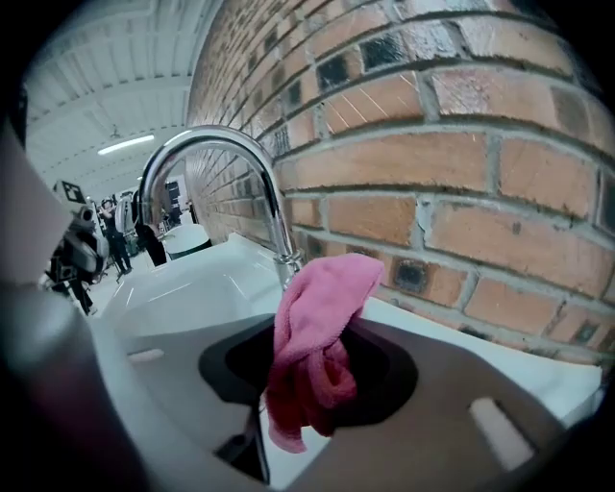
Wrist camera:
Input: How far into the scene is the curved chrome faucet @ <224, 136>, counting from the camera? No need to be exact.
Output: 99 millimeters
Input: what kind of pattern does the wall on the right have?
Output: rows of bricks with grey mortar
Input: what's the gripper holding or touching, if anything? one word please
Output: cloth
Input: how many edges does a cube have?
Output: a cube has 12 edges.
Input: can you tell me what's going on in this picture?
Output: a gripper has a pink cloth in front of it, over a white sink with a curved chrome faucet beside a brick wall.
